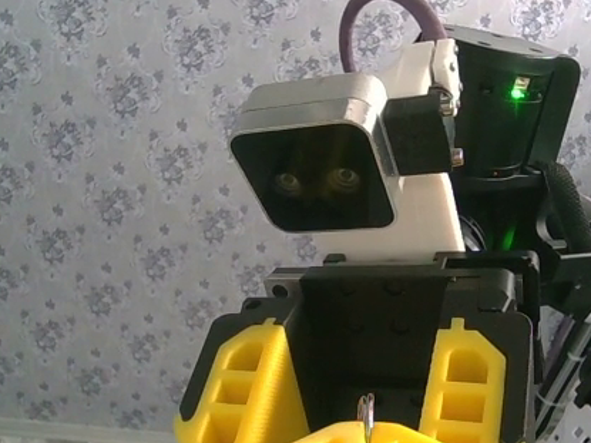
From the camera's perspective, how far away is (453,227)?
0.184 m

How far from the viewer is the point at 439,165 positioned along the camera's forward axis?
161mm

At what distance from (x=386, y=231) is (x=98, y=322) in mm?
622

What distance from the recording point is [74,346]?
743 mm

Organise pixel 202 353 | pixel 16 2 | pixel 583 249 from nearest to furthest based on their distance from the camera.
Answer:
pixel 202 353, pixel 583 249, pixel 16 2

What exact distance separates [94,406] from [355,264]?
704 millimetres

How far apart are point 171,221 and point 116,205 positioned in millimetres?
63

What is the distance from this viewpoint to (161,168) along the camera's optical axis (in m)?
0.648

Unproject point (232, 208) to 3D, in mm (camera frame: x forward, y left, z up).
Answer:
(675, 72, 15)

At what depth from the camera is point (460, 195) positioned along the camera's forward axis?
0.242 meters

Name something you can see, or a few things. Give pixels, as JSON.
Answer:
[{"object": "keyring", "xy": [365, 416]}]

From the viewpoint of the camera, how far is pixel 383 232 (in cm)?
18.9

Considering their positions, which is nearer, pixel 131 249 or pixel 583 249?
pixel 583 249

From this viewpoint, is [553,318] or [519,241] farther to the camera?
[553,318]

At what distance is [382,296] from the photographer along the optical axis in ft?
0.592

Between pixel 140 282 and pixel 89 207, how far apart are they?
11.2 centimetres

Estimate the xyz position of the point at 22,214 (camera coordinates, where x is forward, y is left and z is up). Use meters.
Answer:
(0.660, 0.303, 0.007)

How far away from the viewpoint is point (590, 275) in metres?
0.260
